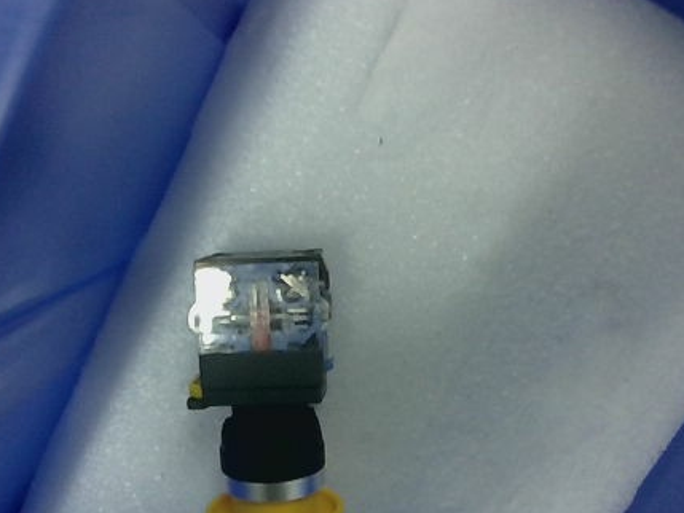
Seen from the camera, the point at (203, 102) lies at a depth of 21.4 cm.
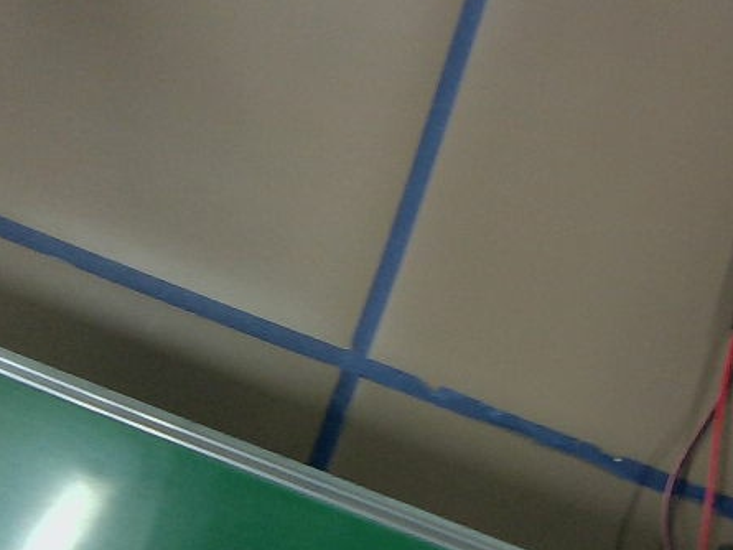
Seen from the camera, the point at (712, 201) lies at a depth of 33.6 cm.
